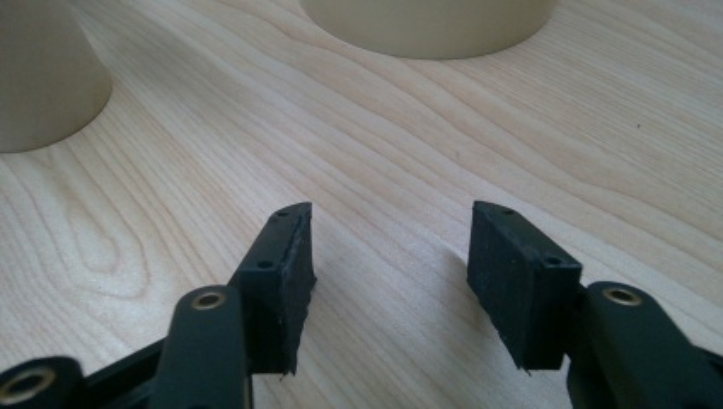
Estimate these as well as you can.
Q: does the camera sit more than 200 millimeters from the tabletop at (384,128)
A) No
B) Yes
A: A) No
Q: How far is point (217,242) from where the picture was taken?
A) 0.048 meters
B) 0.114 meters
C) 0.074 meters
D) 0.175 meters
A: B) 0.114 meters
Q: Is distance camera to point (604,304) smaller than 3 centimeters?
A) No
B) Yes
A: A) No
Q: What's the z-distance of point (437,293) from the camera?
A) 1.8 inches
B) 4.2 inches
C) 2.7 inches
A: B) 4.2 inches
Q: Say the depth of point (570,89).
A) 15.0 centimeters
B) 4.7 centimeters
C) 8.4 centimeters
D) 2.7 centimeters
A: A) 15.0 centimeters
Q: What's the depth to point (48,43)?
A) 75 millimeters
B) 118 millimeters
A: B) 118 millimeters
